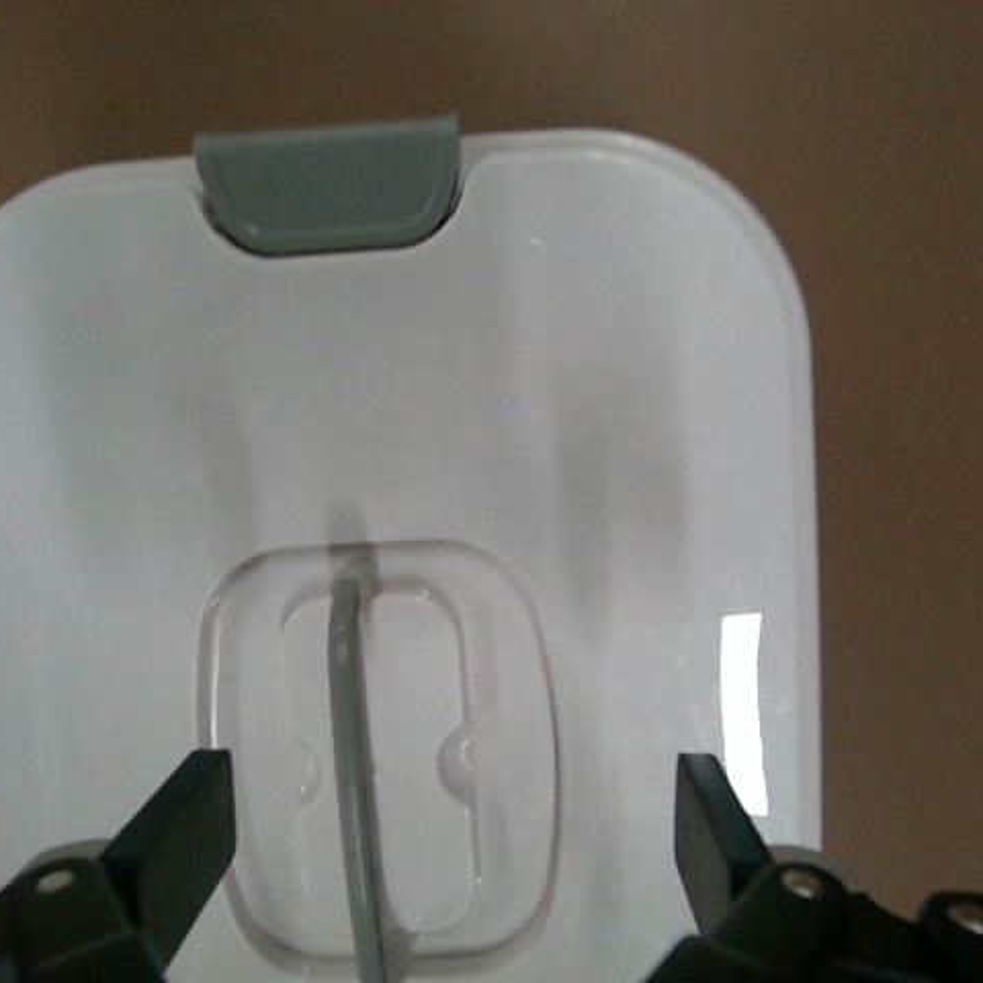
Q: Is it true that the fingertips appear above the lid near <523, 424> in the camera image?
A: No.
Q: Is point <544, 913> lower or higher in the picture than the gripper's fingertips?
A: In the picture, point <544, 913> appears lower than the gripper's fingertips.
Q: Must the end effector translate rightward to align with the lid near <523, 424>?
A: yes
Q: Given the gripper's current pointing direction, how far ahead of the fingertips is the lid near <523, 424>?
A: About 1.7 inches, forward only.
